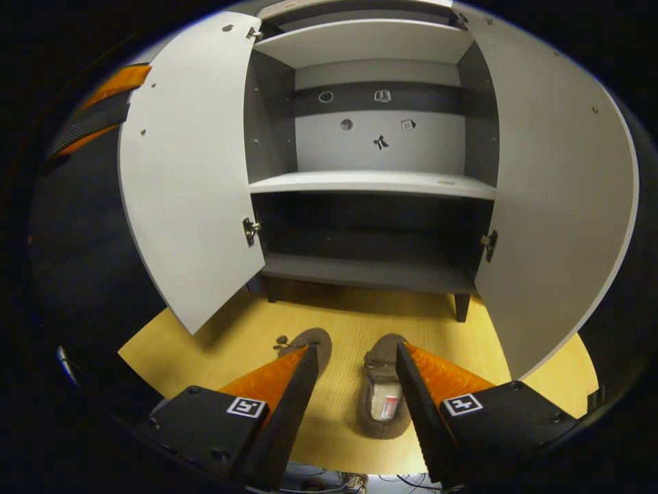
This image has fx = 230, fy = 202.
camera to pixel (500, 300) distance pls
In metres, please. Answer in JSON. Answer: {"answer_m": 0.242}
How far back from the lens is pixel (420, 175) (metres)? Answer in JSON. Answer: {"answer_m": 0.441}
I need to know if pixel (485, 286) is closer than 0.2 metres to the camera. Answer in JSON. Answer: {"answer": false}
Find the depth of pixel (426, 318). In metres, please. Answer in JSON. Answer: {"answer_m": 0.425}
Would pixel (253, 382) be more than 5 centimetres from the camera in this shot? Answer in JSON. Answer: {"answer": true}
